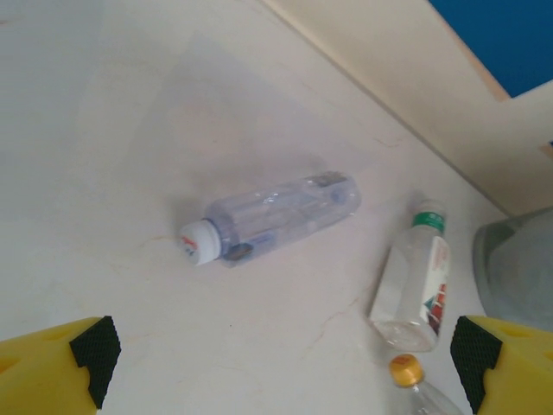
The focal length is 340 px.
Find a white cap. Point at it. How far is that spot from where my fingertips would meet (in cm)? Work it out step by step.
Where the fingertips would meet: pixel (282, 333), depth ~ 9.4 cm
White cap: pixel (201, 242), depth ~ 24.2 cm
Ahead = object depth - fingertip depth = 24.2 - 9.4 = 14.8 cm
Right of the fingertips ~ -5.5 cm
Down from the fingertips ~ -1.0 cm
Total distance = sqrt(ahead**2 + right**2 + down**2) = sqrt(14.8**2 + (-5.5)**2 + (-1.0)**2) = 15.8 cm
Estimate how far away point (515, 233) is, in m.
0.535
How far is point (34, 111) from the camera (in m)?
0.240
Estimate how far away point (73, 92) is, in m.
0.259
